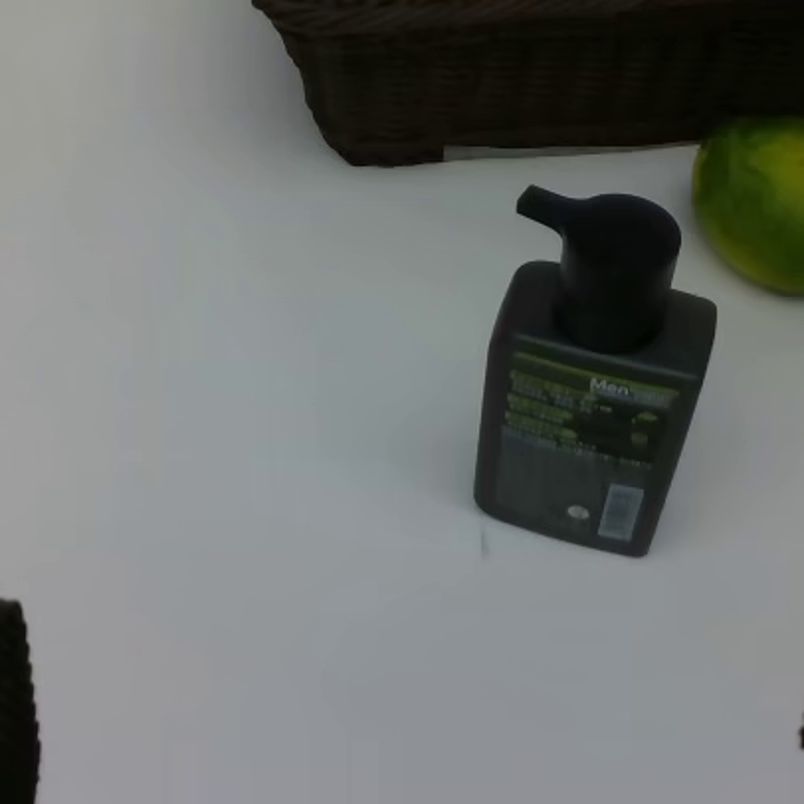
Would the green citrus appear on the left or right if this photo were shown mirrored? Left.
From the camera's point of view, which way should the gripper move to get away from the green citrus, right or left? Left.
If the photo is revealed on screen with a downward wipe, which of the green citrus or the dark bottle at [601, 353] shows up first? The green citrus.
